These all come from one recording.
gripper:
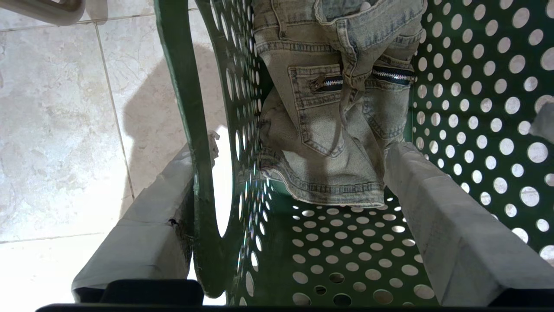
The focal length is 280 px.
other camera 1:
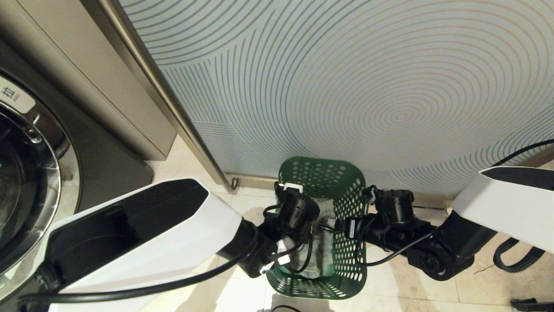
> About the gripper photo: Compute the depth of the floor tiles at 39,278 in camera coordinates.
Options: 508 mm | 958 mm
508 mm
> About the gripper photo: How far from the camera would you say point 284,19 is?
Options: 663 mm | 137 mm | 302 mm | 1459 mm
302 mm
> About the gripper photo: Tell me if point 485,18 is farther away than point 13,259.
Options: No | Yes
No
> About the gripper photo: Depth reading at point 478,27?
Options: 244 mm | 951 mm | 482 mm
244 mm
